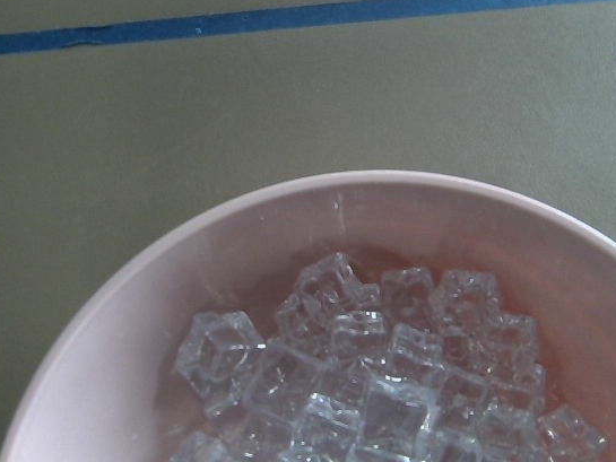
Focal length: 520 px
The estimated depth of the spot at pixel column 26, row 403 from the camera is 136 mm.
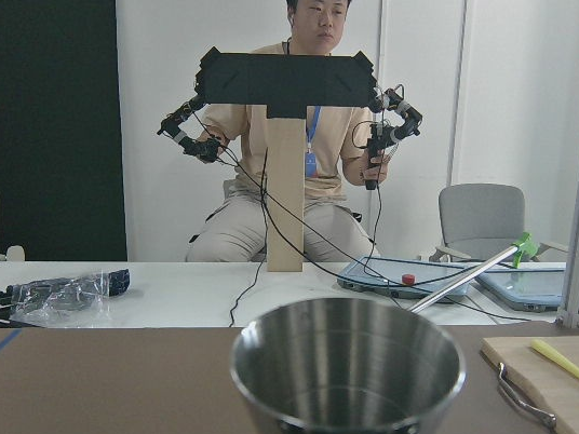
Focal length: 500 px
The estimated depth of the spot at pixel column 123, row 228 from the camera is 2476 mm.
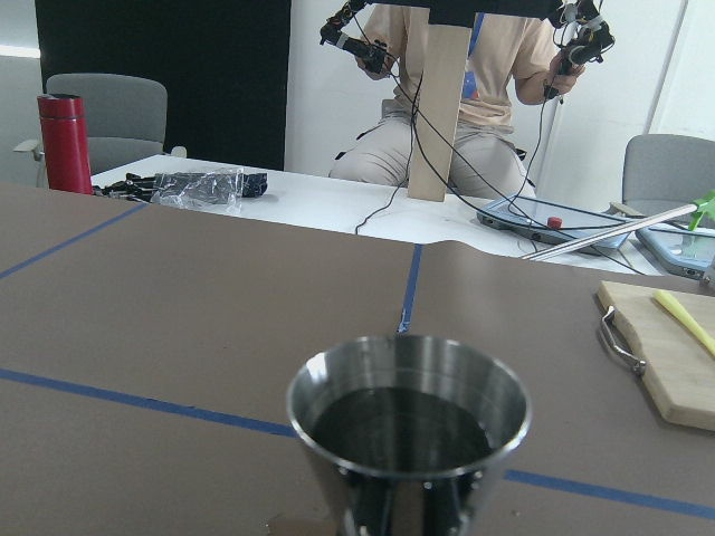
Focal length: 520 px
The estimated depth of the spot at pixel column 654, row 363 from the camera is 444 mm.
